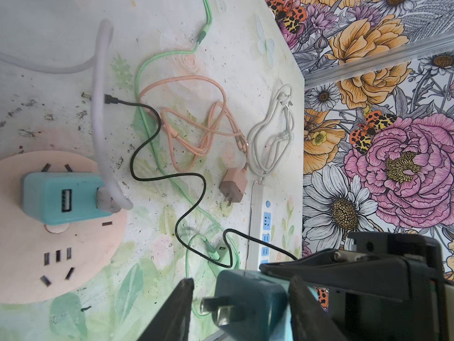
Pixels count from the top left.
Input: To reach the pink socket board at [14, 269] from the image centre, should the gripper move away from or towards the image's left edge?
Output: towards
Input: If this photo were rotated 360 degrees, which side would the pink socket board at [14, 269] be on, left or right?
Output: left
